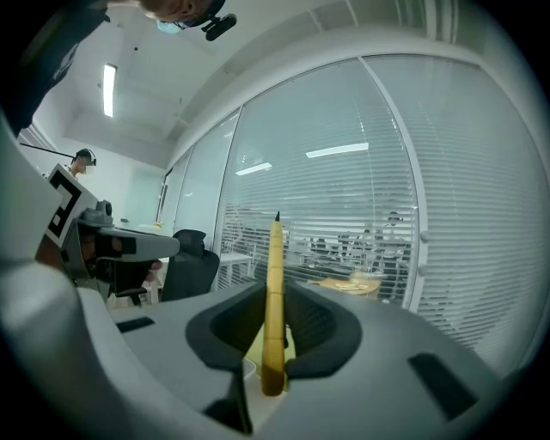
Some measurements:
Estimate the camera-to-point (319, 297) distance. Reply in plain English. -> 6.9 cm.
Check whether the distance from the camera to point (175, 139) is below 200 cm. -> Nope.
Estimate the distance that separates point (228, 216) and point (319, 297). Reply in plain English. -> 82.4 cm or so.
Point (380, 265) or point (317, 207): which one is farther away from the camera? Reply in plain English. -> Farther: point (317, 207)
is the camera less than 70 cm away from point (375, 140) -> Yep.
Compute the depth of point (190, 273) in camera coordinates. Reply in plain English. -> About 74.1 cm from the camera.
